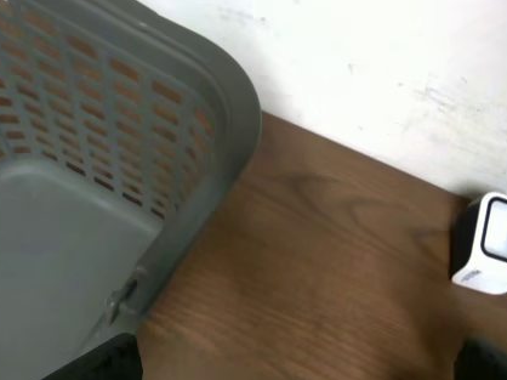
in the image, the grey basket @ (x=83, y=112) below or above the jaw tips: Above
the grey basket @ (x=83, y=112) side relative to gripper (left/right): Left
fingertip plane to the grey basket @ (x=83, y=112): 12.1 inches
